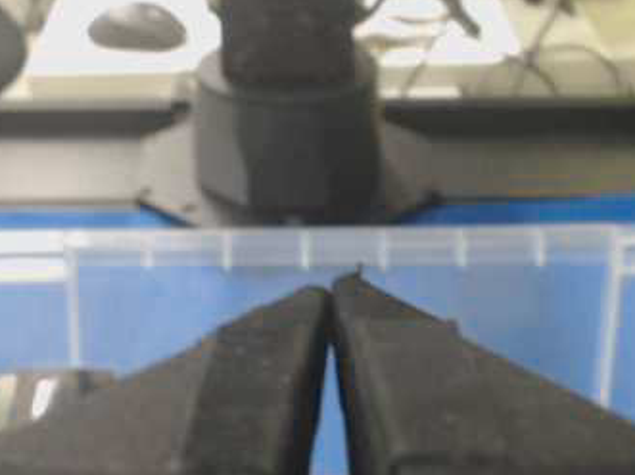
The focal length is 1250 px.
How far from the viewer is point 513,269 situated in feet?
1.631

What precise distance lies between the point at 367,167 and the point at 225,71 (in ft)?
0.350

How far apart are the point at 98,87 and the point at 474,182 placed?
54.5 cm

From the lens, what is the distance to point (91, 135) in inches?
36.26

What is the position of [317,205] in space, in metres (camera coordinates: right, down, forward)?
(0.000, -0.019, 0.737)

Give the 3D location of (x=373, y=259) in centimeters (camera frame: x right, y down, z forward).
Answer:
(2.2, 0.9, 49.1)

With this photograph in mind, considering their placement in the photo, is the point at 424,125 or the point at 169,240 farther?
the point at 424,125

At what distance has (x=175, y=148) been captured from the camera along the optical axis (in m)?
0.834

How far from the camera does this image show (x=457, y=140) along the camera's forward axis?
36.21 inches

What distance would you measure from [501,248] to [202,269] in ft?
0.388

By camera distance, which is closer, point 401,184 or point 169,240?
point 169,240

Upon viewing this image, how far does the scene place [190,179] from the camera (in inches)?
31.26

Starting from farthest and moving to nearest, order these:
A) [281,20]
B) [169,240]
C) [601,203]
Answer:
[601,203], [281,20], [169,240]

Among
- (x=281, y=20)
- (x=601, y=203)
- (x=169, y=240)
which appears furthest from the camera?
(x=601, y=203)

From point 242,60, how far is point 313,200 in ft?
0.311

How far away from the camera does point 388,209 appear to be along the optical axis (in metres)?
0.763

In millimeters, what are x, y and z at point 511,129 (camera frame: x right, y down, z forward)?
(144, -81, 937)

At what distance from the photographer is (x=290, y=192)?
2.392ft

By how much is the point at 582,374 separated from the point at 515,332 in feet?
0.116

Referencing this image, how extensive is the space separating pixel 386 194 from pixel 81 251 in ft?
1.092

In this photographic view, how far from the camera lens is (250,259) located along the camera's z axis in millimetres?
487

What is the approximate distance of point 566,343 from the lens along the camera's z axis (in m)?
0.511

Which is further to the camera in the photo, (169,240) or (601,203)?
(601,203)
